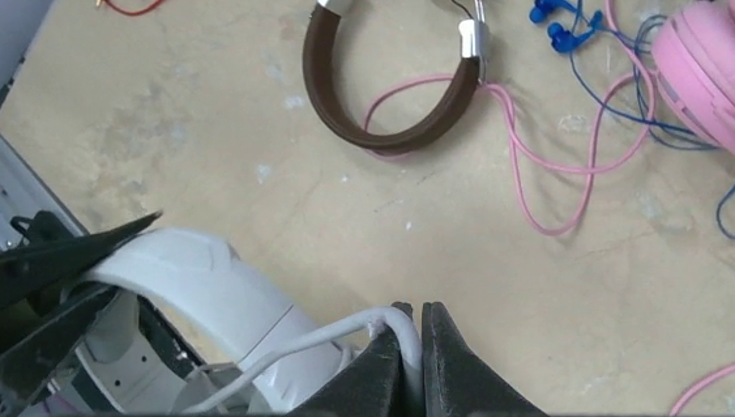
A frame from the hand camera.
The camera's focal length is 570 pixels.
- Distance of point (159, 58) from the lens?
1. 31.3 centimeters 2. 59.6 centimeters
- 2
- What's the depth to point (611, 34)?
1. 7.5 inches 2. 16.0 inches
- 2
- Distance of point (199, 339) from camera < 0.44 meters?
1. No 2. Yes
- 1
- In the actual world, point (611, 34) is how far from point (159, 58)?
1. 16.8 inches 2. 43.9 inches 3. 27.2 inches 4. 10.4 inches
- 1
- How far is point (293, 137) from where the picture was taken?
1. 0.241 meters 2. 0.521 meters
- 2
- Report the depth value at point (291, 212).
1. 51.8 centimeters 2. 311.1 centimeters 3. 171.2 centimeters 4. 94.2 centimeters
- 1
